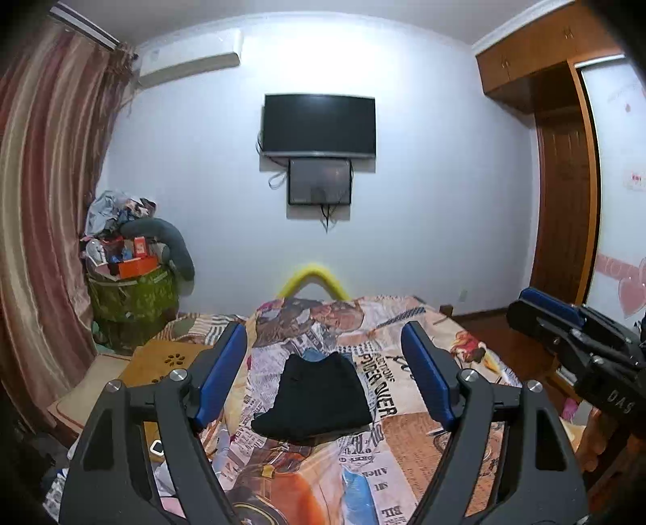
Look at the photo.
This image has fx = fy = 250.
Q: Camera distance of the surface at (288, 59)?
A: 1331 millimeters
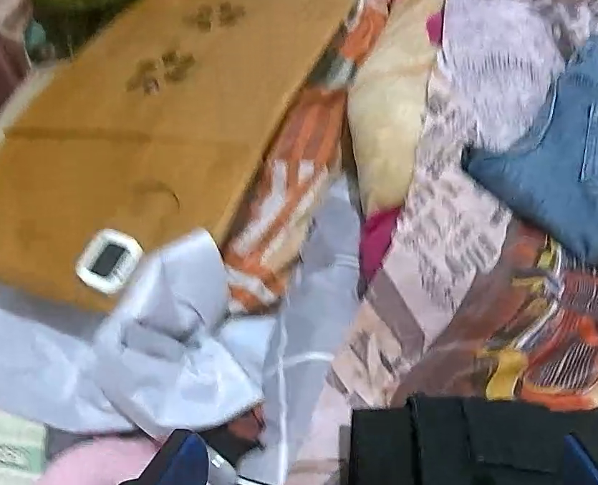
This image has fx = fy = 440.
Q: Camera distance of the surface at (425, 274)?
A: 217 millimeters
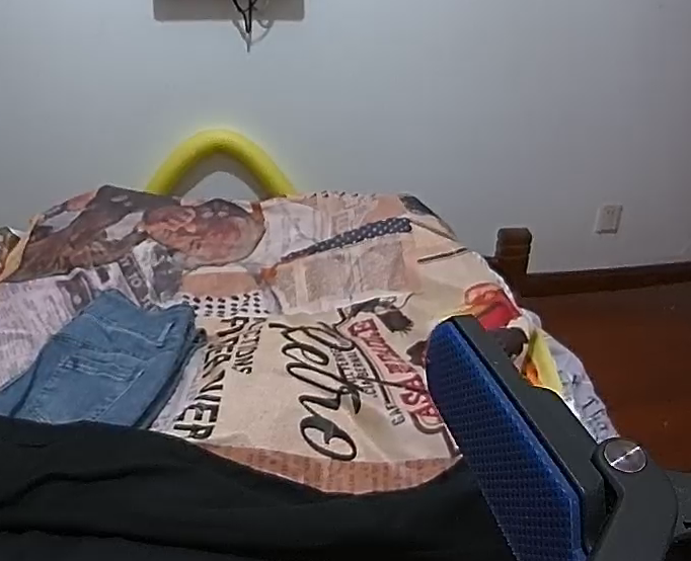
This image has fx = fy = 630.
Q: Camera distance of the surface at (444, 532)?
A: 463 millimeters
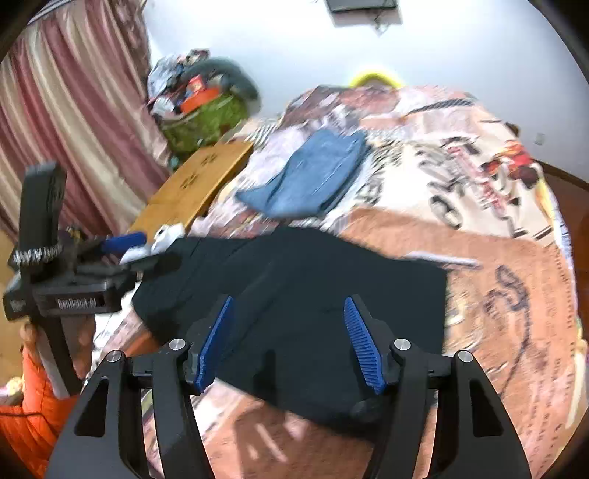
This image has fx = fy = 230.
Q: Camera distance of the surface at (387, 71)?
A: 992 millimeters
